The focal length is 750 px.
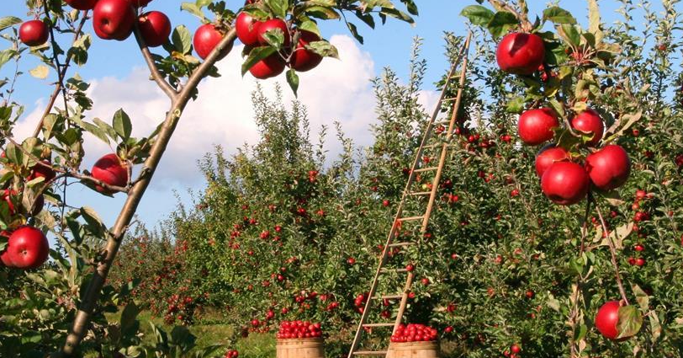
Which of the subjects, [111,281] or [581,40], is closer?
[581,40]

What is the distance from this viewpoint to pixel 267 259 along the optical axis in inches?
345

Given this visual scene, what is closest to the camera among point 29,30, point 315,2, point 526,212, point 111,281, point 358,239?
point 315,2

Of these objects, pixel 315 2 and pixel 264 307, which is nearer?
pixel 315 2

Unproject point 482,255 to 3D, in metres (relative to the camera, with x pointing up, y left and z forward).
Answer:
(-0.64, -1.17, 6.16)

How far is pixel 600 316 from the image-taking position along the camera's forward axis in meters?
1.55

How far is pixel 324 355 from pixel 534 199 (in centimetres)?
262

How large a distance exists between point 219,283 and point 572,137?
12315 mm

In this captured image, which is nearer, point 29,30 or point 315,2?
point 315,2

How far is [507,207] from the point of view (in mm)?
6091

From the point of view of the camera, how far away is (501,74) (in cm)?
666

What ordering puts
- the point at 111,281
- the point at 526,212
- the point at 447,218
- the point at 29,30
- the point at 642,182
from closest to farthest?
1. the point at 29,30
2. the point at 642,182
3. the point at 526,212
4. the point at 447,218
5. the point at 111,281

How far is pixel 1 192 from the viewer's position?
5.09 feet

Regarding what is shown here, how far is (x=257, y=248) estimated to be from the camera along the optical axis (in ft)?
30.0

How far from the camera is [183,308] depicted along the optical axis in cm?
1343

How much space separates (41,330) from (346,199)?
6198 mm

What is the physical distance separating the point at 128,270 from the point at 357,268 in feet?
31.8

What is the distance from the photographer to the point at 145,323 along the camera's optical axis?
12.7 m

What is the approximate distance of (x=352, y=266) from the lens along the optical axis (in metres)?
7.55

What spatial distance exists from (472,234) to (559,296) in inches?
53.7

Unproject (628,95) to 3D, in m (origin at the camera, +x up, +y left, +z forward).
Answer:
(0.48, -1.65, 4.20)

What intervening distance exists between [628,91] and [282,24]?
3.62m

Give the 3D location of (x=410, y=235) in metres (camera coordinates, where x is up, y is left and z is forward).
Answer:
(-0.53, -0.64, 6.98)
